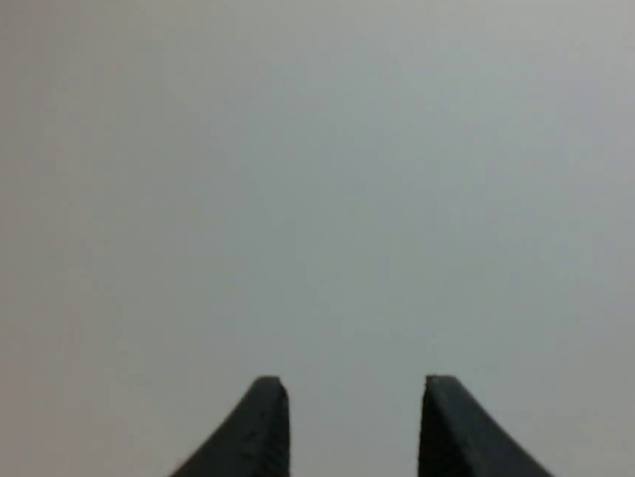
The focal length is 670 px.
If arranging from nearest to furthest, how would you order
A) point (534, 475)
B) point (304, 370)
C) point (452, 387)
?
point (534, 475) → point (452, 387) → point (304, 370)

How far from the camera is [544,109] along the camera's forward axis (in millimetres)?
365

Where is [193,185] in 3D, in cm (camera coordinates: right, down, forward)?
(-6.5, -2.8, 36.0)

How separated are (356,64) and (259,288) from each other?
132 mm

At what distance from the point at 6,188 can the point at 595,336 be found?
1.047 feet

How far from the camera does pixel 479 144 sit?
0.363 meters

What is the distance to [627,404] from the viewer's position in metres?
0.345

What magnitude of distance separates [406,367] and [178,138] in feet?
0.562

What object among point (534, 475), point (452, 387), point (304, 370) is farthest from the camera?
point (304, 370)

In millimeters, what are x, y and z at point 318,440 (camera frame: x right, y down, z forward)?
(0, 104, 344)

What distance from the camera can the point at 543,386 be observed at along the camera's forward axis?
347 millimetres

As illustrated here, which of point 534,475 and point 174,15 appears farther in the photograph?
point 174,15

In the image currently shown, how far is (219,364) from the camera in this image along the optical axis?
1.145 ft

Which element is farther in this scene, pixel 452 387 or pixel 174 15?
pixel 174 15

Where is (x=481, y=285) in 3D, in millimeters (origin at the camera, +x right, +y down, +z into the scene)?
(87, 25, 354)

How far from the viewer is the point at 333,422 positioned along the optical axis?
1.133 ft

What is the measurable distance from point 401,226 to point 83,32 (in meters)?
0.200

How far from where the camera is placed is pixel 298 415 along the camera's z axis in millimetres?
346

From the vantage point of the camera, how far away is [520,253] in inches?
13.99

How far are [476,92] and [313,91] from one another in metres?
0.089

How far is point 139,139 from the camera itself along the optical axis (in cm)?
36.4

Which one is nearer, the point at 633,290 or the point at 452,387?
the point at 452,387

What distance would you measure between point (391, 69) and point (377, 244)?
0.314 ft
